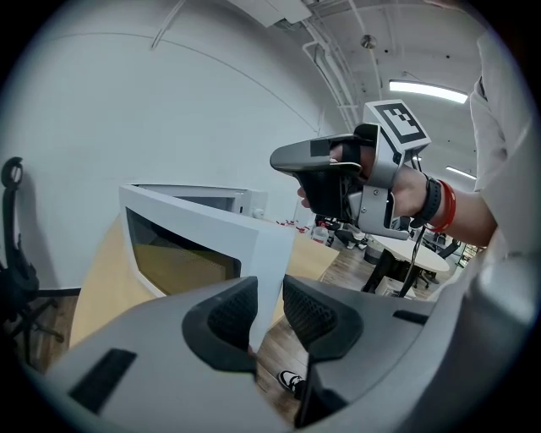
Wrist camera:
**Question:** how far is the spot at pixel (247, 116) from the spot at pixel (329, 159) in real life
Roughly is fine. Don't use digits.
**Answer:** One thousand five hundred seventeen millimetres.

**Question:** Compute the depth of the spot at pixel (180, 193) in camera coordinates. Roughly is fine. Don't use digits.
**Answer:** Three hundred seven millimetres.

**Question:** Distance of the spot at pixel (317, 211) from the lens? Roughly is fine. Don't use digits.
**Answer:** One hundred seventy millimetres.

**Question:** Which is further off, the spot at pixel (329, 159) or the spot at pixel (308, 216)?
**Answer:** The spot at pixel (308, 216).

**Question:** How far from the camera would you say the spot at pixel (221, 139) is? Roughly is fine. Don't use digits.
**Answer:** One thousand one hundred fifteen millimetres.

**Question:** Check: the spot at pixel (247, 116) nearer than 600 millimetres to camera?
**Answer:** No.

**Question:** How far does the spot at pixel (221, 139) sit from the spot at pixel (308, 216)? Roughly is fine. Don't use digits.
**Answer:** One thousand nine hundred fourteen millimetres.

